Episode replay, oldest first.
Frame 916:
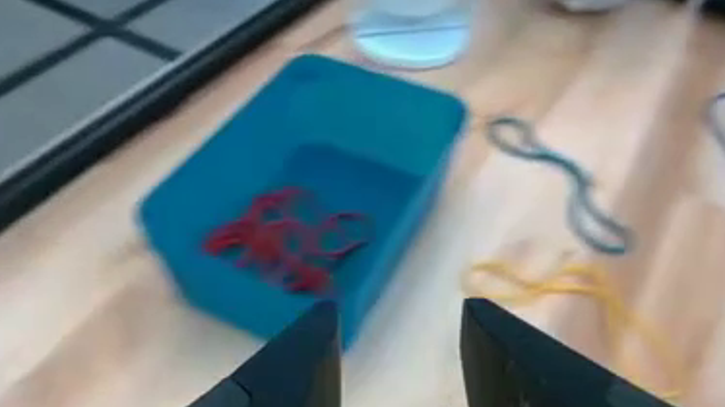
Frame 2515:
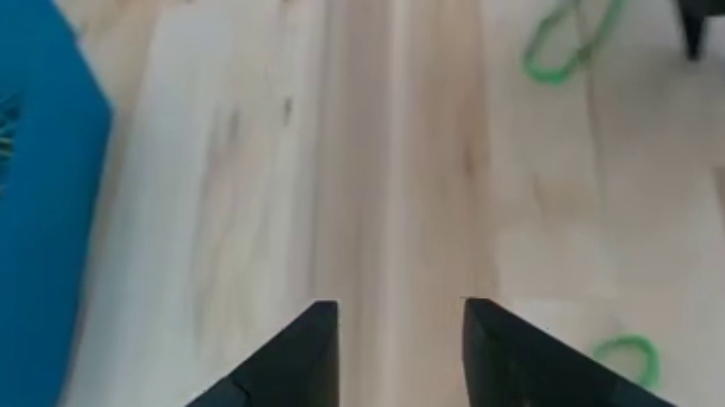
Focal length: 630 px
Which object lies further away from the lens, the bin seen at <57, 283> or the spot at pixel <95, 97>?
The spot at pixel <95, 97>
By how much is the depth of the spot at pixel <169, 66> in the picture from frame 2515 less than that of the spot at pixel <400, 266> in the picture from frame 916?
0.060 m
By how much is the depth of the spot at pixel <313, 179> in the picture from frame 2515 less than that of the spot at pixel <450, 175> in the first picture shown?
0.166 m
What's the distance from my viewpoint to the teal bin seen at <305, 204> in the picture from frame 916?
0.418 m
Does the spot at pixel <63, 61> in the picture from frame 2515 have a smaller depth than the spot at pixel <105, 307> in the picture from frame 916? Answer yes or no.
Yes
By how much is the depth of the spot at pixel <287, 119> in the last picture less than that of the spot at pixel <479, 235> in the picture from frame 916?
0.109 m
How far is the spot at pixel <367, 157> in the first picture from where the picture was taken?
0.455 m
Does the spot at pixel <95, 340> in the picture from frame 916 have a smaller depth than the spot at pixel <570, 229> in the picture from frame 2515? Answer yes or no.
No
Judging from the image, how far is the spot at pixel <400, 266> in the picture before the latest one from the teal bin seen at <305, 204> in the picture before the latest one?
0.078 m
